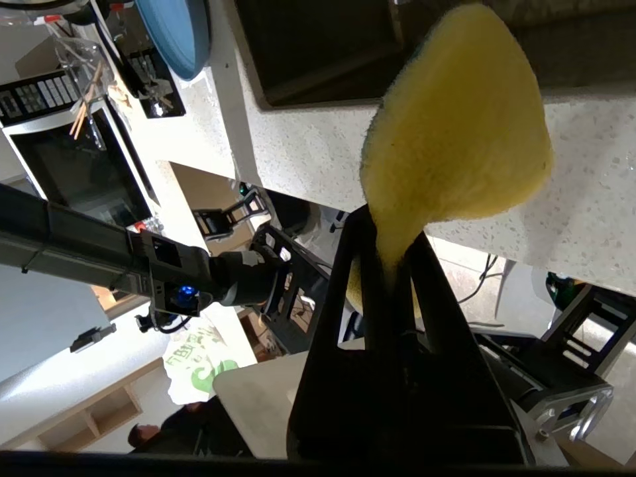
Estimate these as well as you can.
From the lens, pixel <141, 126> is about 43.9 in away.
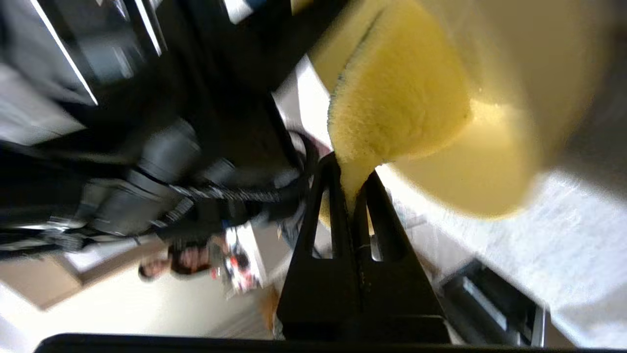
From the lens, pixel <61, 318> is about 128.3 in away.
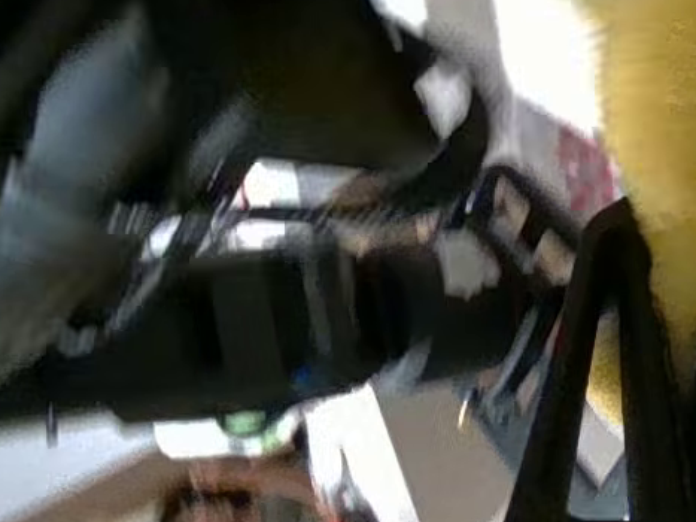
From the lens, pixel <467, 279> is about 20.7 in away.
